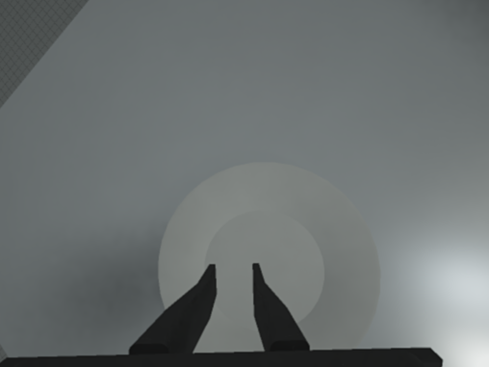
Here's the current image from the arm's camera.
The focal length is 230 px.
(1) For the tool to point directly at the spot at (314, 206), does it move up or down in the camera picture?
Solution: I'd say up.
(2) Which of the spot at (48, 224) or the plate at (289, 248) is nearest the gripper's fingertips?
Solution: The answer is the plate at (289, 248).
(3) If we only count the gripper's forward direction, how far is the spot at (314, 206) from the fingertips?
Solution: Roughly 6.5 cm.
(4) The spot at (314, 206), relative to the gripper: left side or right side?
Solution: right
